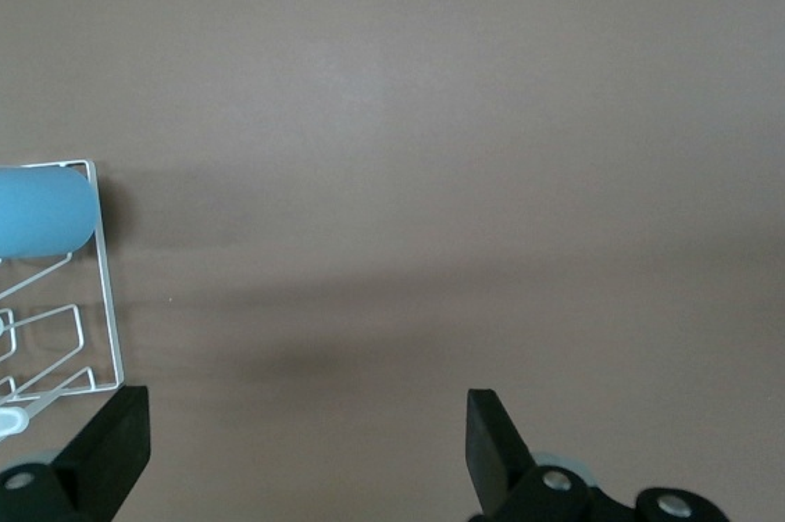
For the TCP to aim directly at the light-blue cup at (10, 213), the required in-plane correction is 24 cm left and 3 cm up.
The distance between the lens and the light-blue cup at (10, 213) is 40 cm.
